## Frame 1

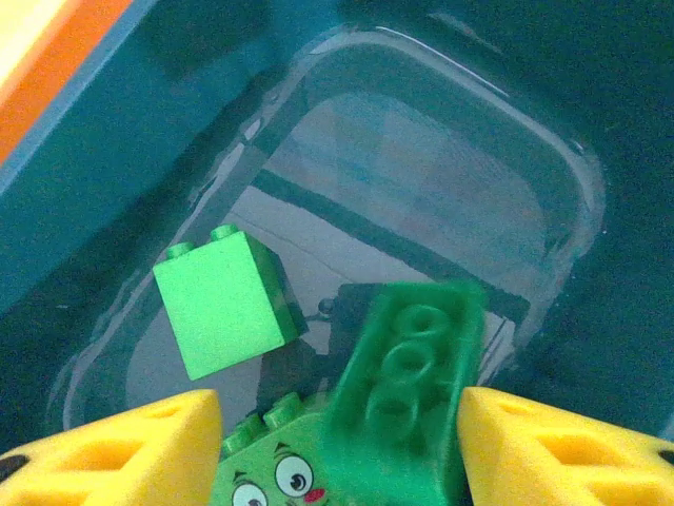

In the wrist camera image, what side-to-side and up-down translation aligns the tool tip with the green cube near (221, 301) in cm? 3.6 to the left, 0.3 up
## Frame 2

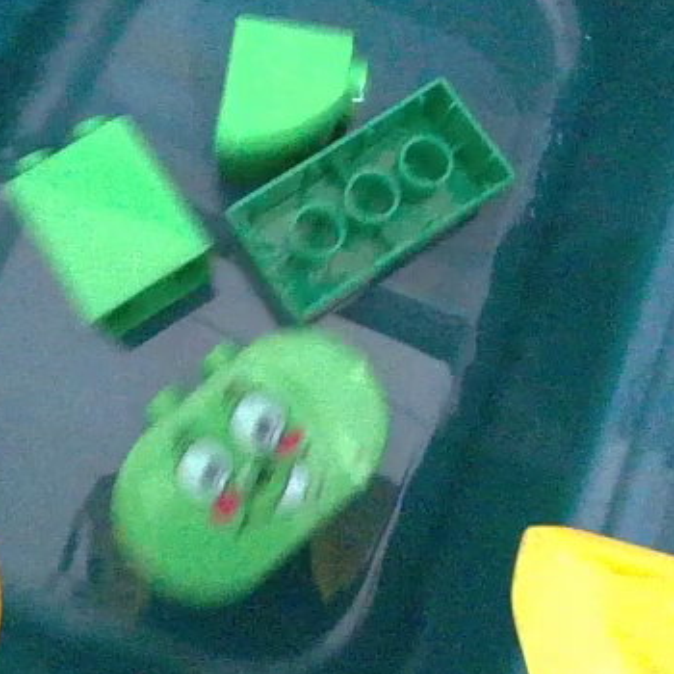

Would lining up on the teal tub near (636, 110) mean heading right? yes
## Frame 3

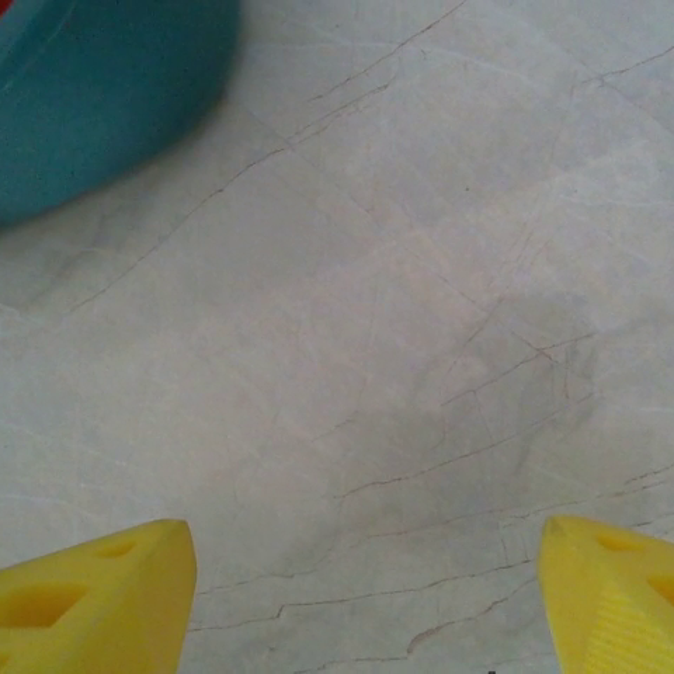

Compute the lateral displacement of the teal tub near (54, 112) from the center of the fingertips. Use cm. 6.2 to the left
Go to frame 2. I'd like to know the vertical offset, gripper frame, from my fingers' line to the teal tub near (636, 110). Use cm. 3.4 up
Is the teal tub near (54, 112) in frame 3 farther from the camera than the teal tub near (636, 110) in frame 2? no
